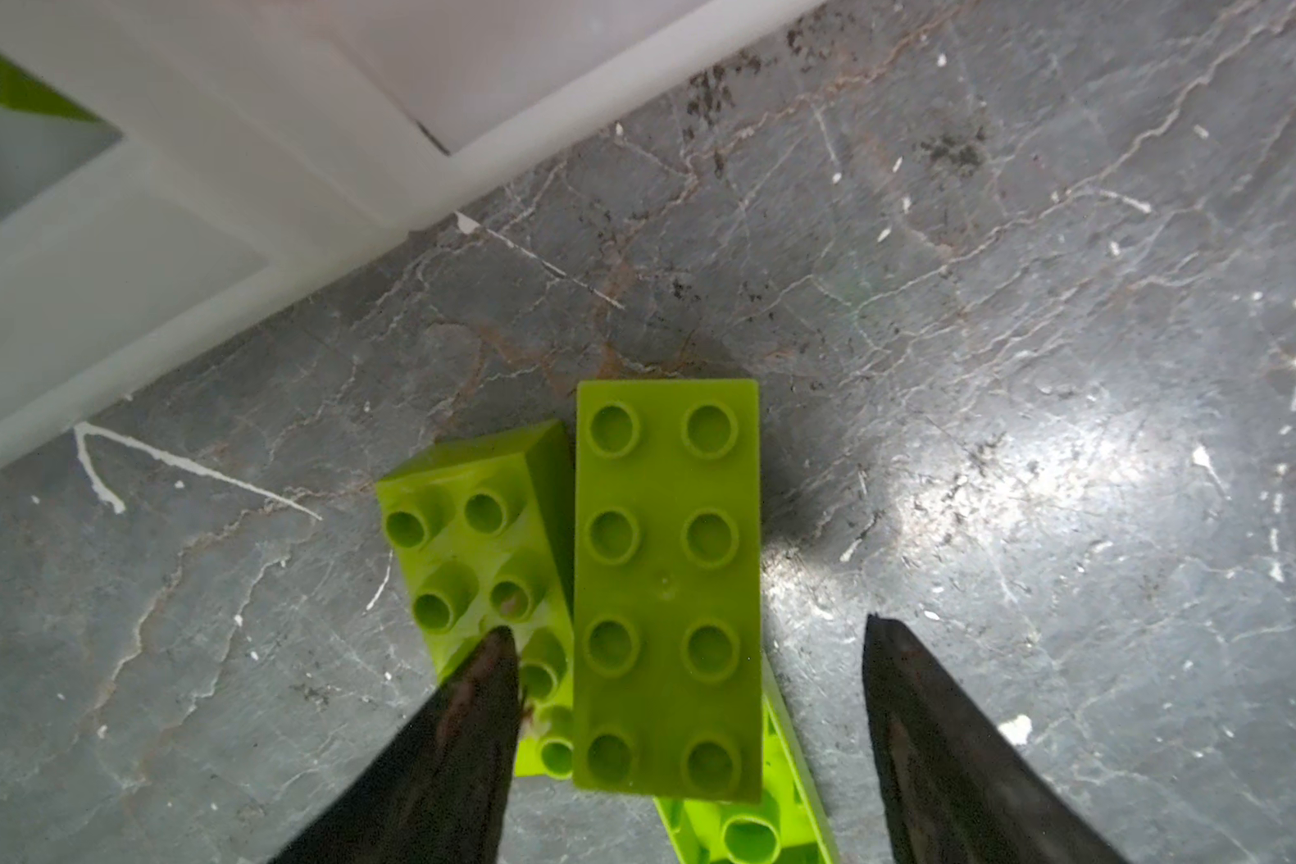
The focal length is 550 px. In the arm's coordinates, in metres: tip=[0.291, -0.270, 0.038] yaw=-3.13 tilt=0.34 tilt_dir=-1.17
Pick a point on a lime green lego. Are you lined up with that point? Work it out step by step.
Lime green lego: pixel (667, 732)
Where the gripper would land: (692, 668)
Error right in the image ~ -0.003 m
Error up in the image ~ -0.005 m
Image right, in the arm's axes = (cos(yaw), sin(yaw)) = (cos(-3.13), sin(-3.13)) = (-1.000, -0.012)
Image up, in the arm's axes = (-sin(yaw), cos(yaw)) = (0.012, -1.000)
Move = error right * image right + error up * image up = -0.003 * (-1.000, -0.012) + (-0.005) * (0.012, -1.000) = (0.003, 0.005) m
Goal = tip + move = (0.291, -0.270) + (0.003, 0.005) = (0.294, -0.265) m
Length of the move = sqrt(0.003**2 + 0.005**2) = 0.006 m
Lined up (within 0.02 m)? 0.006 < 0.02, so yes
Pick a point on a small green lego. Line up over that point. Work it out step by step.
Small green lego: pixel (776, 831)
Where the gripper would land: (692, 668)
Error right in the image ~ 0.015 m
Error up in the image ~ -0.044 m
Image right, in the arm's axes = (cos(yaw), sin(yaw)) = (cos(-3.13), sin(-3.13)) = (-1.000, -0.012)
Image up, in the arm's axes = (-sin(yaw), cos(yaw)) = (0.012, -1.000)
Move = error right * image right + error up * image up = 0.015 * (-1.000, -0.012) + (-0.044) * (0.012, -1.000) = (-0.016, 0.044) m
Goal = tip + move = (0.291, -0.270) + (-0.016, 0.044) = (0.275, -0.226) m
Length of the move = sqrt((-0.016)**2 + 0.044**2) = 0.047 m
Lined up to begin with (within 0.02 m)? 0.047 >= 0.02, so no
